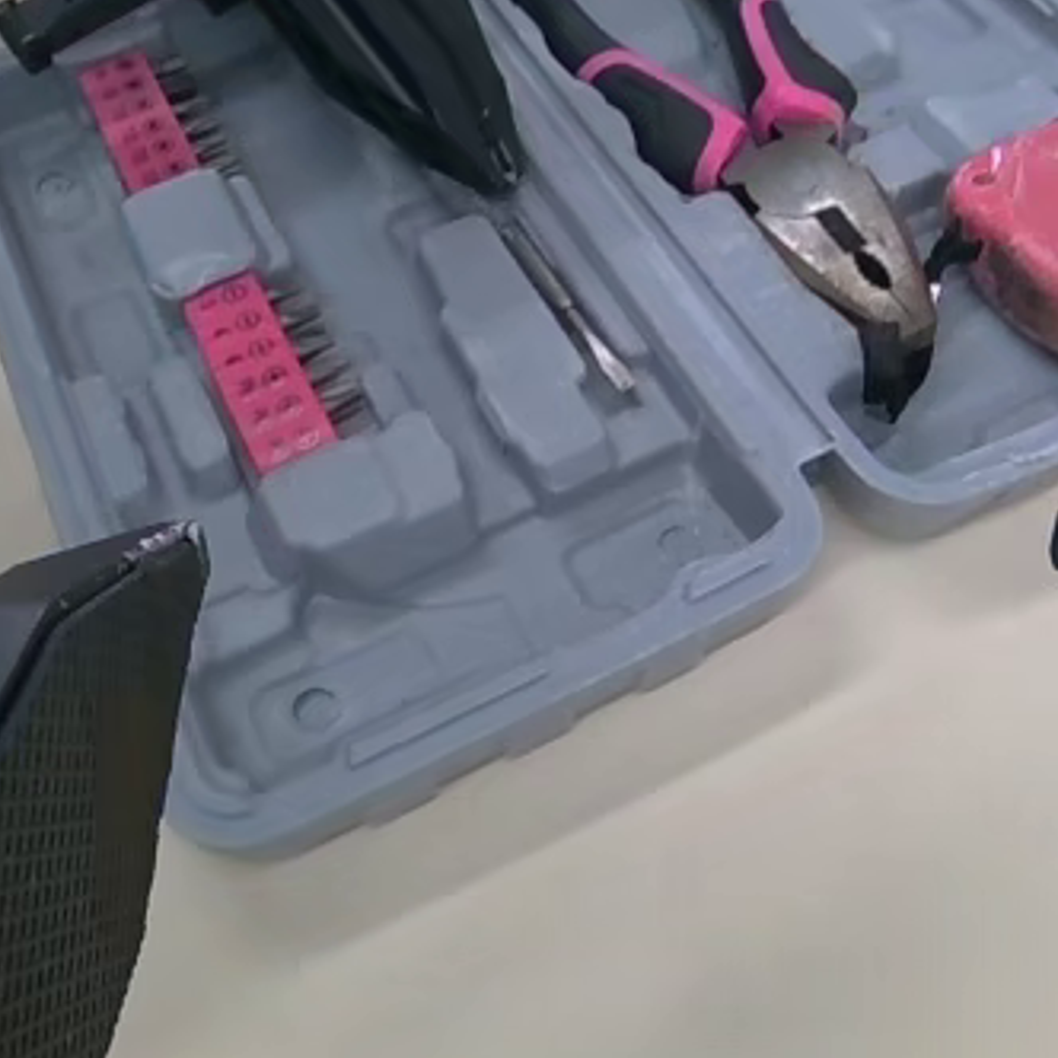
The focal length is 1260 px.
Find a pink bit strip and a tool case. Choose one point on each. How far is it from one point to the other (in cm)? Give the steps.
Pink bit strip: at (272, 406), depth ≈ 23.5 cm
Tool case: at (498, 562), depth ≈ 22.5 cm
Offset in the image plane ≈ 5.1 cm
Depth offset = 23.5 − 22.5 = 1.0 cm
Straight-line distance = √(offset in the image plane² + depth offset²) = √(5.1² + 1.0²) = 5.2 cm
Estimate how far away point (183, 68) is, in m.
0.295
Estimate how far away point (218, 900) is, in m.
0.204
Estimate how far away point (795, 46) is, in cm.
28.1
